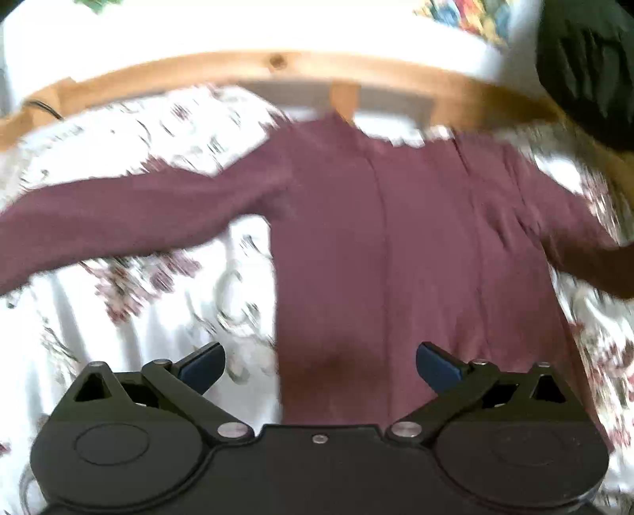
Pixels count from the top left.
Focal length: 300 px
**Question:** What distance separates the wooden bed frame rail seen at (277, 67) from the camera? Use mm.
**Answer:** 365 millimetres

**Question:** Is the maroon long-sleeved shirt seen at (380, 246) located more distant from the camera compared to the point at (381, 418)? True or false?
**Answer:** true

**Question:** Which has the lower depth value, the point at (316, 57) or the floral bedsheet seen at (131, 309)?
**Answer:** the floral bedsheet seen at (131, 309)

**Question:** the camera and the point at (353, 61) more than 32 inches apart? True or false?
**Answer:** false

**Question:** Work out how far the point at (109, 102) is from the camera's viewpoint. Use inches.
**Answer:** 10.2 inches

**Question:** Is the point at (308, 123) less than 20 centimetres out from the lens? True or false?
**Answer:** false

